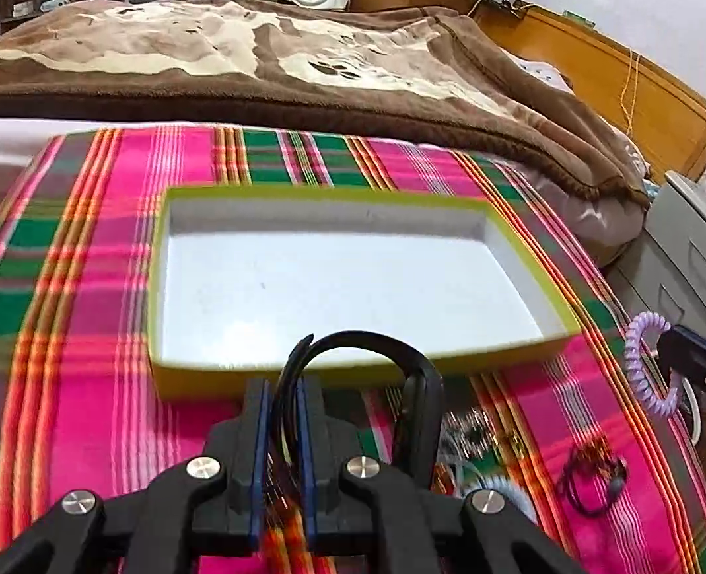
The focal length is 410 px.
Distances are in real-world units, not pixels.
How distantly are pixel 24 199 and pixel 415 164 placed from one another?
1.294 feet

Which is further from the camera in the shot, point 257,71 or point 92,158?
point 257,71

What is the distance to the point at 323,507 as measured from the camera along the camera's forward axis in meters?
0.070

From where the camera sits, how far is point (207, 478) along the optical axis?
70mm

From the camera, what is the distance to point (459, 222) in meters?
0.356

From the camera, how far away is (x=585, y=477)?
0.715 ft

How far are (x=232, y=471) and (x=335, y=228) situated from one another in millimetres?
256

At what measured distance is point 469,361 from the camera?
231 millimetres

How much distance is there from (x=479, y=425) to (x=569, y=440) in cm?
8.1

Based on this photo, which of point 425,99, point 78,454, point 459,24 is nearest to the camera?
point 78,454

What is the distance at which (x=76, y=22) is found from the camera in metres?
0.797

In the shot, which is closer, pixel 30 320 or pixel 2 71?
pixel 30 320

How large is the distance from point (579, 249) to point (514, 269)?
15.6 cm

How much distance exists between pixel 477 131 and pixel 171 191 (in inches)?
21.11

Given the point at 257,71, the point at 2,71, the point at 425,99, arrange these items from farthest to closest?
1. the point at 425,99
2. the point at 257,71
3. the point at 2,71

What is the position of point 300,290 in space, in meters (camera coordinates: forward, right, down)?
(0.261, -0.034, 0.003)

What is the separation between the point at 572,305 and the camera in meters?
0.341

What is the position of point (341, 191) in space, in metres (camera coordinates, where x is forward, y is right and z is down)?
(0.306, -0.008, -0.073)

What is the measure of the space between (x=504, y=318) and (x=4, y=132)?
619mm

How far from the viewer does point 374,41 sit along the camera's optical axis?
1254 millimetres

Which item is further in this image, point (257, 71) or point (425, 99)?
point (425, 99)

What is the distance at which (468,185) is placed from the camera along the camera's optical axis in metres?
0.440

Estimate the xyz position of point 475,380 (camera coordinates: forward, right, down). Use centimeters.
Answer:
(25.2, 8.1, 6.0)
